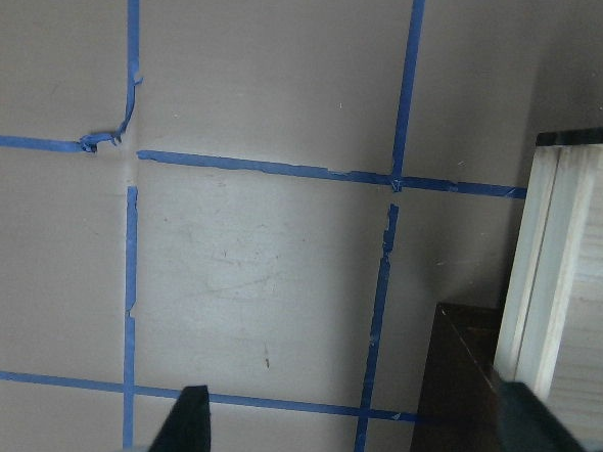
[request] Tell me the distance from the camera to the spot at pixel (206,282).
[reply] 458 mm
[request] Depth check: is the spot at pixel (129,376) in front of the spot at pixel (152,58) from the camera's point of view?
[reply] no
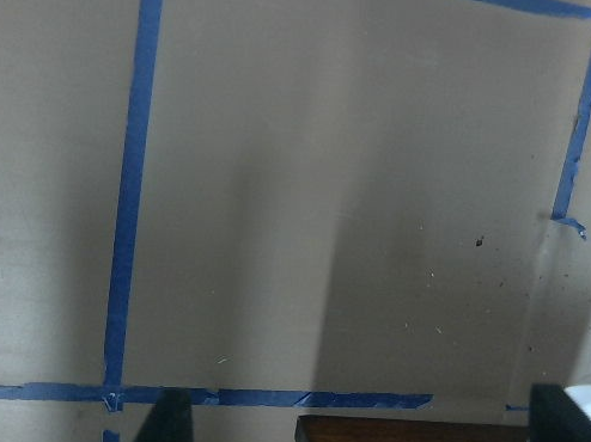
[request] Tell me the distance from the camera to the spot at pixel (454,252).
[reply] 320 mm
